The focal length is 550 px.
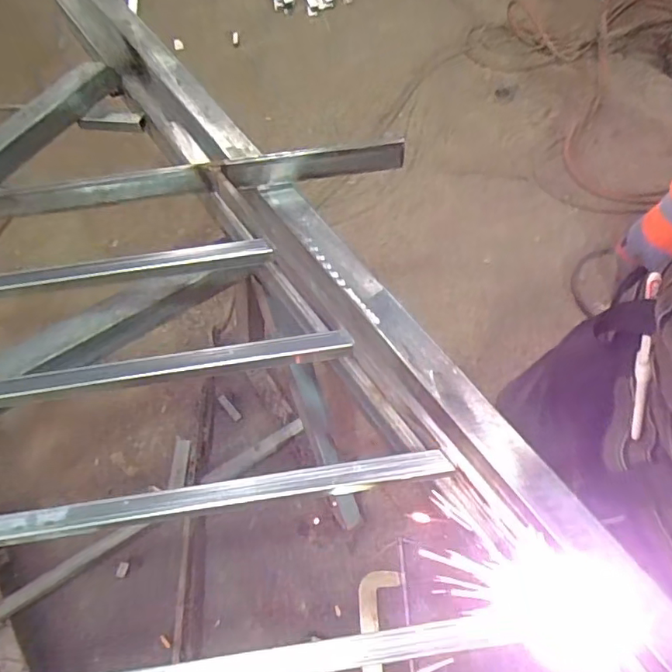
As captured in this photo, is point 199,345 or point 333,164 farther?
point 199,345

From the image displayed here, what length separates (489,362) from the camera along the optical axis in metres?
1.446

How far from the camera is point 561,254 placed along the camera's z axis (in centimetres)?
150.3

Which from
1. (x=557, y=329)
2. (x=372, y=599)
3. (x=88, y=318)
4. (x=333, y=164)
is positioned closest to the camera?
(x=333, y=164)

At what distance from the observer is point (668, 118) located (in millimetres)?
1745

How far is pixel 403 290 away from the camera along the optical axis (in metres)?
1.549

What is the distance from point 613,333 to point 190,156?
571 mm

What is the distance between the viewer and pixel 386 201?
5.307 ft

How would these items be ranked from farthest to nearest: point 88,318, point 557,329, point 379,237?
point 379,237
point 557,329
point 88,318

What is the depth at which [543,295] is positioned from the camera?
1.465 meters

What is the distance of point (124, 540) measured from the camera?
3.928 ft

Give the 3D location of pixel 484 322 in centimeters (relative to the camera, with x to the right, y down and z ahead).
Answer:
(39.6, -3.6, 146.3)

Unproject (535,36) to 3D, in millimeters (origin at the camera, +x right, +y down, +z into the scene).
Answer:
(721, -1083, 1989)

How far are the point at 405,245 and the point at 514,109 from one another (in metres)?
0.661

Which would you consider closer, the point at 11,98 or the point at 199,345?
the point at 199,345

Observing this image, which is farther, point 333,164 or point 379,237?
point 379,237

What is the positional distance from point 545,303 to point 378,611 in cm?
87.0

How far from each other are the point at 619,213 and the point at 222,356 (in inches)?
57.87

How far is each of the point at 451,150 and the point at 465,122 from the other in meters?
0.158

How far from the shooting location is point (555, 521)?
446 millimetres

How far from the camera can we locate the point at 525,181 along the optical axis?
5.413 feet

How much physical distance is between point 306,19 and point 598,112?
1105 mm

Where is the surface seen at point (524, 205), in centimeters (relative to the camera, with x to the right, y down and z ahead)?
(54.9, -38.1, 160.3)
